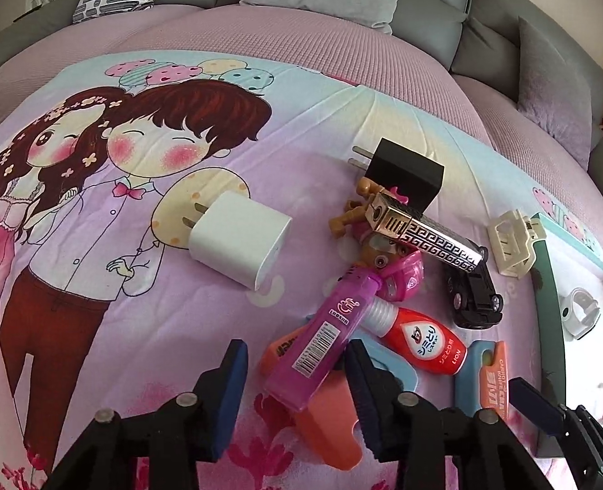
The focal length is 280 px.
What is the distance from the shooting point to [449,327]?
0.524 ft

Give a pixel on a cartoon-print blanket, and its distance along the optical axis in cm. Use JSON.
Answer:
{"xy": [66, 235], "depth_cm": 13.8}

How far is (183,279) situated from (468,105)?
0.585 meters

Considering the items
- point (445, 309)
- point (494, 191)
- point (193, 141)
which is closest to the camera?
point (445, 309)

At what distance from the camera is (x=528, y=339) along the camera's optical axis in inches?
6.53

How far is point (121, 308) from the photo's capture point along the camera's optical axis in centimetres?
12.5

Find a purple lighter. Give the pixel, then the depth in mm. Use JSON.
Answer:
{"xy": [327, 332], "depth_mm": 116}

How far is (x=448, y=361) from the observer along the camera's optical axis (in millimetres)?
131

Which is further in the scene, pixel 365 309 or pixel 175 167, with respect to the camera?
pixel 175 167

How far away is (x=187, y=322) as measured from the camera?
13.0 centimetres

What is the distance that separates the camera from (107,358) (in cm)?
10.8

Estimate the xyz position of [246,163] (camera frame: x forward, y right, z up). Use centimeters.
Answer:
(19.2, -3.9, 5.9)

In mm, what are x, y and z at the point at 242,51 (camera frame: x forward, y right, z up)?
(334, -82, 288)

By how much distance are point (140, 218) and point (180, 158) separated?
0.055 metres

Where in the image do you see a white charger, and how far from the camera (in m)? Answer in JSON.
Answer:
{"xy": [240, 238], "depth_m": 0.136}

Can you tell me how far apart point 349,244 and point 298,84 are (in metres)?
0.203

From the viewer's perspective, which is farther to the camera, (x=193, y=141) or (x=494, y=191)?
(x=494, y=191)

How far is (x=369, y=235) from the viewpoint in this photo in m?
0.156

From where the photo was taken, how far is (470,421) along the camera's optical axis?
0.208 ft

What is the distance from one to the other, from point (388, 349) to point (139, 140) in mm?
227
